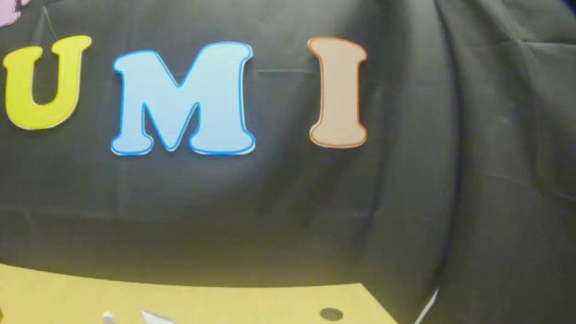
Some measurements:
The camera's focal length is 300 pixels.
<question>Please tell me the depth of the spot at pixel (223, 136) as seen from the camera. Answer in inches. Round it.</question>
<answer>27 in.</answer>
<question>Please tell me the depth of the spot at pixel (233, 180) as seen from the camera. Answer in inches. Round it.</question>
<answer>28 in.</answer>
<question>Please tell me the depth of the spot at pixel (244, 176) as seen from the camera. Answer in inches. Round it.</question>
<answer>28 in.</answer>
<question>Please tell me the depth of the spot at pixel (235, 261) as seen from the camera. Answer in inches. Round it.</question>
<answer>28 in.</answer>
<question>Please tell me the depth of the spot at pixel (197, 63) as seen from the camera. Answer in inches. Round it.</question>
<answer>27 in.</answer>
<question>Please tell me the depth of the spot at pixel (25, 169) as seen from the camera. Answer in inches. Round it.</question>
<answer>24 in.</answer>
